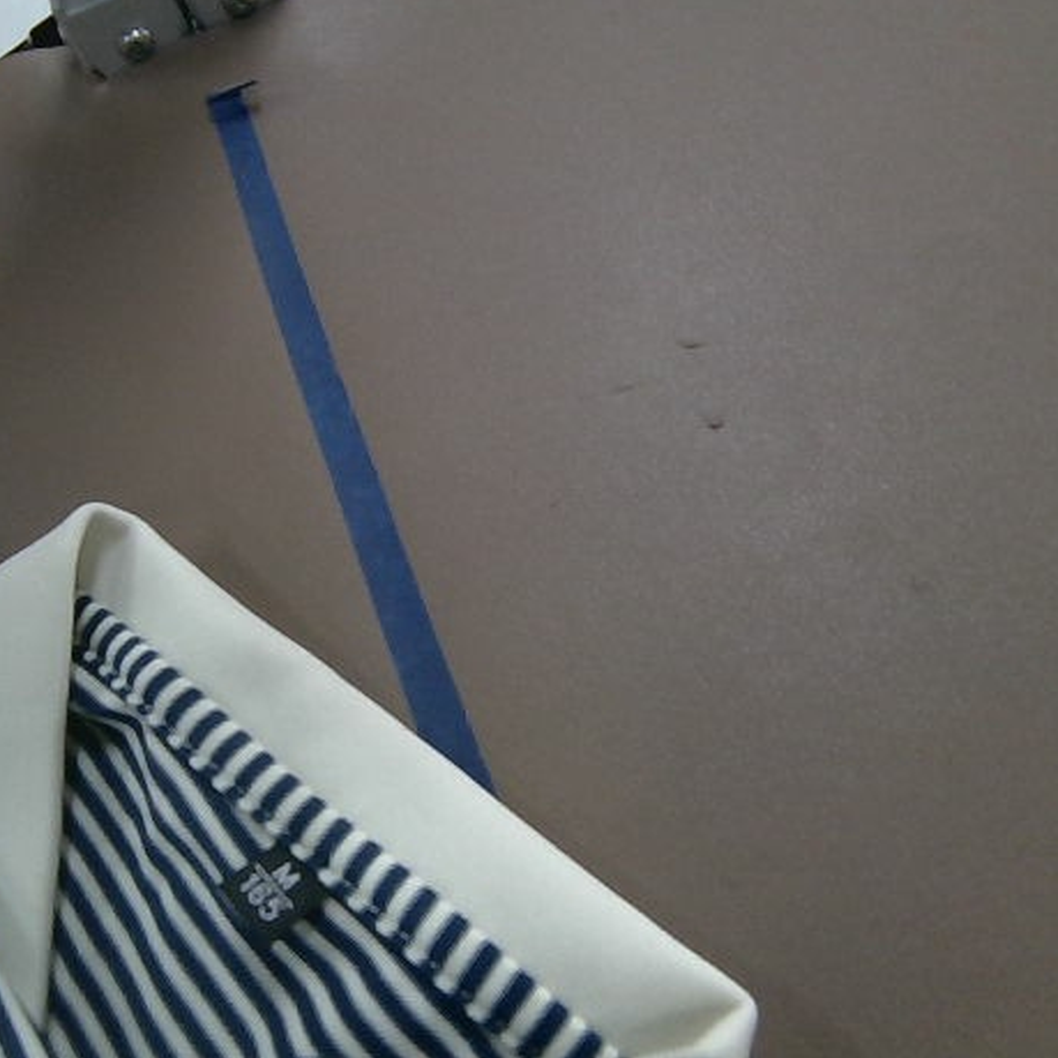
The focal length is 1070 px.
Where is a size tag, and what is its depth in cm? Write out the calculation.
Position in the image: (275, 890)
Opposite edges: (241, 918), (306, 866)
Span in pixels = √((306 - 241)² + (918 - 866)²) = 83 px
Actual span ≈ 1.4 cm
Depth = focal length · actual span / span in pixels = 1070 · 1.4 / 83 = 18.0 cm
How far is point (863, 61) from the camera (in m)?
0.257
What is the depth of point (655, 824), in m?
0.186
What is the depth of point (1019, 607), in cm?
18.9
